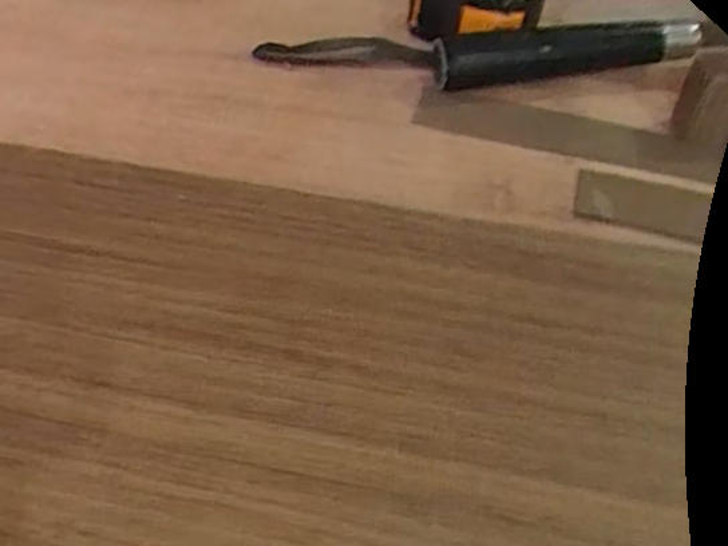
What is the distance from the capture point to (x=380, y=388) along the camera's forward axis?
0.232m

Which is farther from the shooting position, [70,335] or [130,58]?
[130,58]

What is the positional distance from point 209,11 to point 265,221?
0.591ft

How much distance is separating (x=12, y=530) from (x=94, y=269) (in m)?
0.089

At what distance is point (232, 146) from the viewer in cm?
33.7

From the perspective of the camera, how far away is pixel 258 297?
0.828 ft

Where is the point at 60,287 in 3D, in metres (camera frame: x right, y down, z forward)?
(-0.098, 0.005, 0.250)

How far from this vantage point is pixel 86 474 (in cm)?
20.9

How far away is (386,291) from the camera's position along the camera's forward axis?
0.844ft

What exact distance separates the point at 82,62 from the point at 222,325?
192mm

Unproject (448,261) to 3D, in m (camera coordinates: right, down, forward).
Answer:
(0.029, -0.004, 0.268)

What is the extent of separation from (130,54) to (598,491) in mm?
288

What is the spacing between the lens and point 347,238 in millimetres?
272

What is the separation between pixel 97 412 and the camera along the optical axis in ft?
0.731

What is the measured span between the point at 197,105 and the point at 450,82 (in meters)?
0.117

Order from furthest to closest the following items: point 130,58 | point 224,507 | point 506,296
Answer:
point 130,58 > point 506,296 > point 224,507

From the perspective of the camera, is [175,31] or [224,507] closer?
[224,507]

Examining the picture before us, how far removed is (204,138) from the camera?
13.35 inches

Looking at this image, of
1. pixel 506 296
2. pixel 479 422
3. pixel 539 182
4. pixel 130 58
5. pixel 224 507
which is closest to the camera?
pixel 224 507

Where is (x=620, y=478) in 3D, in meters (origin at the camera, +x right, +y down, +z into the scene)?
(0.072, 0.058, 0.218)

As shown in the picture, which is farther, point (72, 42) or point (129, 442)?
point (72, 42)

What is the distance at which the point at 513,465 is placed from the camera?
0.718ft

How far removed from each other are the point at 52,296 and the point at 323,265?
3.44 inches
